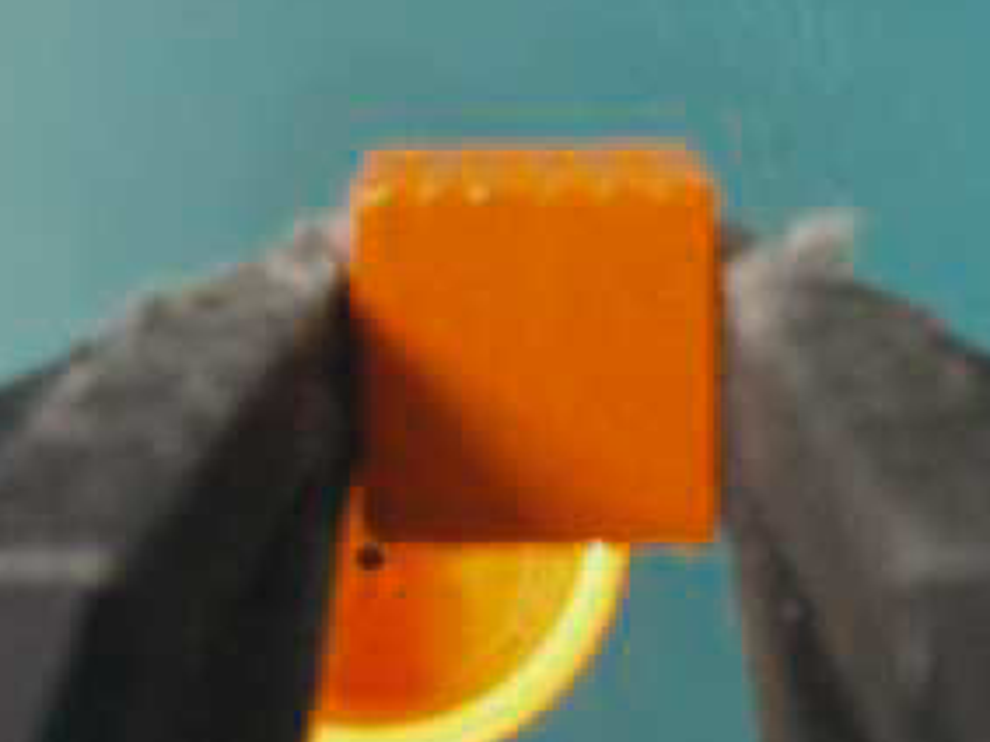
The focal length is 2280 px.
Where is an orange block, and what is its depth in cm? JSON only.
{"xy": [533, 341], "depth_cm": 13.7}
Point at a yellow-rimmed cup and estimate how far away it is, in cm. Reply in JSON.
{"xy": [474, 656], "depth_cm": 27.8}
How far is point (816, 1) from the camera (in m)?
0.33
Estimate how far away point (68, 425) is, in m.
0.10
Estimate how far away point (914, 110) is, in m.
0.33
